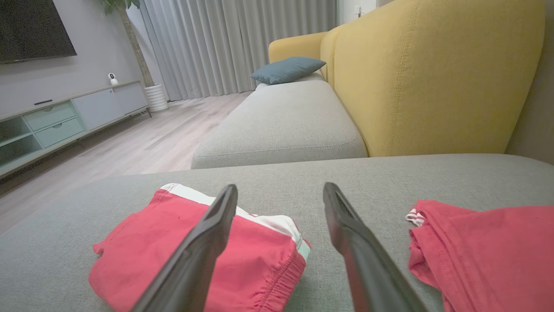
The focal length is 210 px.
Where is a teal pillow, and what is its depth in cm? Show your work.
Location: (281, 72)
Opposite edges: (256, 80), (321, 60)
Apparent span = √((321 − 256)² + (80 − 60)²) = 68 px
True span ≈ 52.7 cm
Depth = focal length × true span / apparent span = 210 × 52.7 / 68 = 162.8 cm
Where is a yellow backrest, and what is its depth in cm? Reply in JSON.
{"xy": [433, 66], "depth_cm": 42.1}
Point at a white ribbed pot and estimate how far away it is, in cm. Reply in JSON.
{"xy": [158, 104], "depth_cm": 316.0}
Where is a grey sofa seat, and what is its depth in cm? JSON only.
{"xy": [289, 126], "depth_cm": 69.1}
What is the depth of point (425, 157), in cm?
42.9
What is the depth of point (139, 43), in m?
3.19
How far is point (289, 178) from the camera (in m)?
0.39
